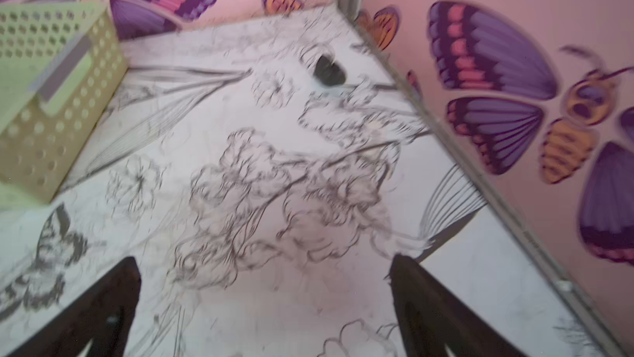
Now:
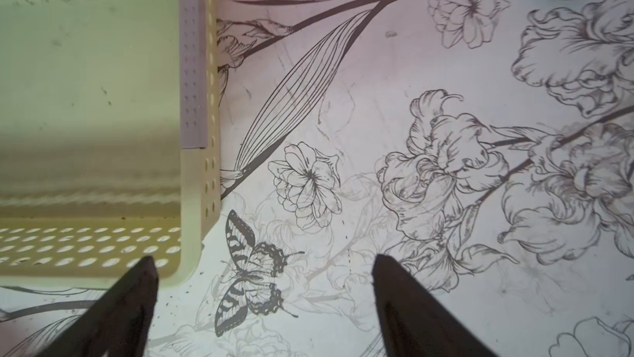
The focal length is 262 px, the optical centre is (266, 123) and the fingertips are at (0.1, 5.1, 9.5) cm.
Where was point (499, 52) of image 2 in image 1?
[290, 111]
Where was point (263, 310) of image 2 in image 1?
[36, 305]
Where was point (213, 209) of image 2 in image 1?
[42, 184]
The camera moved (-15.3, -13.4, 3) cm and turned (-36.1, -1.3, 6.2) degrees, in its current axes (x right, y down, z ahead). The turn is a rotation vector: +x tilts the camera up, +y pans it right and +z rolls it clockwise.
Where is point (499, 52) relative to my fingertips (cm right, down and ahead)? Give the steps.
Same point in image 1: (290, 111)
Lens distortion: small
Without the rotation = (290, 111) rotated by (36.1, 1.3, -6.2) degrees = (291, -91)
Disparity in x = 291 − 499 = -208 px
Pixels from centre = 291 − 266 = 25 px
Depth = (focal length × move right − pixels from centre × move ahead) / disparity = (262 × (-15.3) − 25 × 3) / (-208) = (-4008.6 − 75) / (-208) = -4083.6 / (-208) = 19.6 cm
Right of the camera ≈ 17.5 cm
Down from the camera ≈ -5.0 cm
Offset = (right, down, depth) − fingertips = (17.5, -5.0, 19.6) − (0.1, 5.1, 9.5) = (17.4, -10.1, 10.1) cm
Would the fingertips close on that exact spot? no
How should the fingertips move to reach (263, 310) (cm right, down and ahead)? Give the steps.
Same point in image 1: (36, 305)
Lens distortion: small
Without the rotation = (36, 305) rotated by (36.1, 1.3, -6.2) degrees = (98, 134)
Disparity in y = 134 − 310 = -176 px
Pixels from centre = 134 − 123 = 11 px
Depth = (focal length × move down − pixels from centre × move ahead) / disparity = (262 × (-13.4) − 11 × 3) / (-176) = (-3510.8 − 33) / (-176) = -3543.8 / (-176) = 20.1 cm
Right of the camera ≈ -0.2 cm
Down from the camera ≈ 13.4 cm
Offset = (right, down, depth) − fingertips = (-0.2, 13.4, 20.1) − (0.1, 5.1, 9.5) = (-0.3, 8.3, 10.6) cm
Would the fingertips close on that exact spot? no
